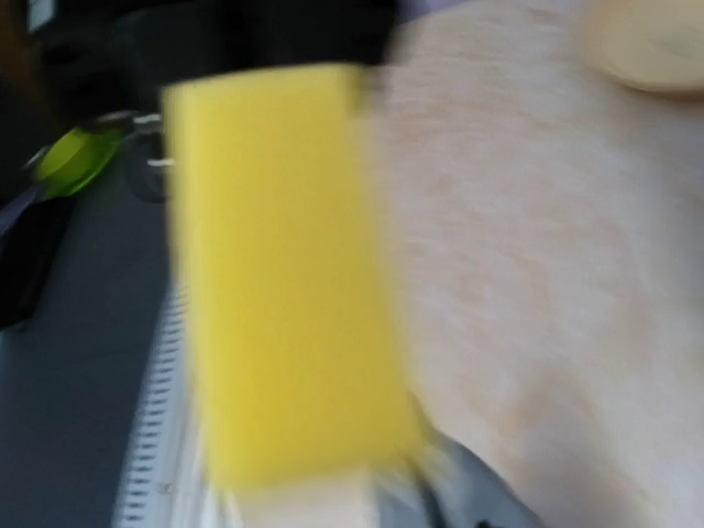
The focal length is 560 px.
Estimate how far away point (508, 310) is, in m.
0.394
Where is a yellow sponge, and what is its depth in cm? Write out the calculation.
Pixel: (297, 343)
Opposite edges: (188, 291), (382, 258)
Apparent span = sqrt((382 - 188)^2 + (291 - 258)^2) = 197 px
Actual span ≈ 2.6 cm
Depth = focal length * actual span / apparent span = 560 * 2.6 / 197 = 7.4 cm
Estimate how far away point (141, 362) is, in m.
0.540
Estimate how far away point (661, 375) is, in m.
0.316
